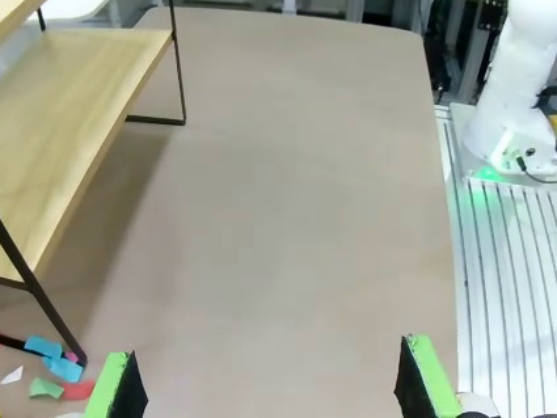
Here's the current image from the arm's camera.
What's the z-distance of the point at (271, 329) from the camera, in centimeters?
49.6
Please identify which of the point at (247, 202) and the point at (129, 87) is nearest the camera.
point at (129, 87)
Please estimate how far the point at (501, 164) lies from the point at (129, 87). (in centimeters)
71.1
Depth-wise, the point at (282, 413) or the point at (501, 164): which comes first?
point at (282, 413)
